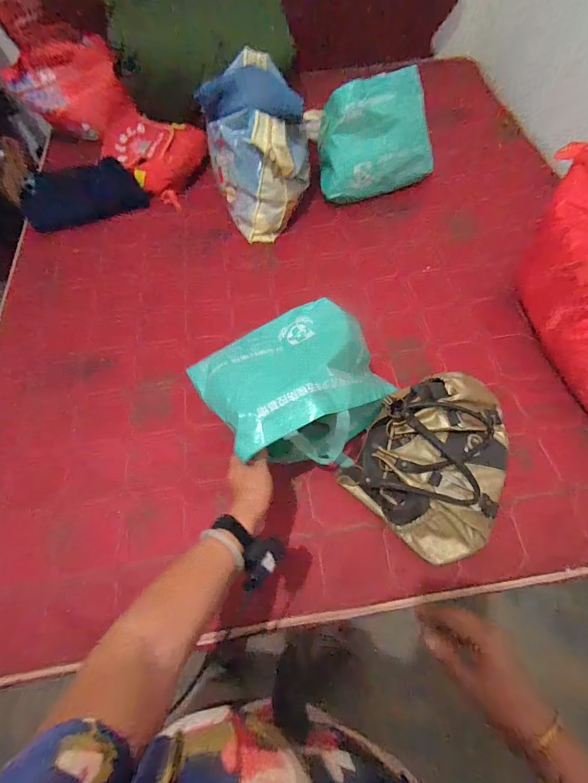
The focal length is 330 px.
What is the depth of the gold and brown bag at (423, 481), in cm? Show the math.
Edge pixels: (497, 399), (385, 523)
Real size ≈ 32.0 cm
Size in pixels = √((497 − 385)² + (523 − 399)²) = 167 px
Depth = focal length × real size / size in pixels = 330 × 32.0 / 167 = 63.2 cm
